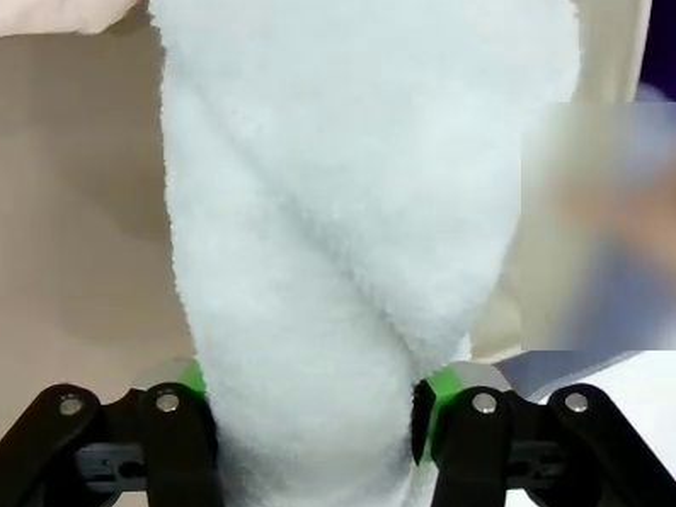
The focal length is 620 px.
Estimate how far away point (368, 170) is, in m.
0.093
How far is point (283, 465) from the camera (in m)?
0.111
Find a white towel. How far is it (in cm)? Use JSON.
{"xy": [361, 162], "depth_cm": 9.2}
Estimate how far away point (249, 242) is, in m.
0.099
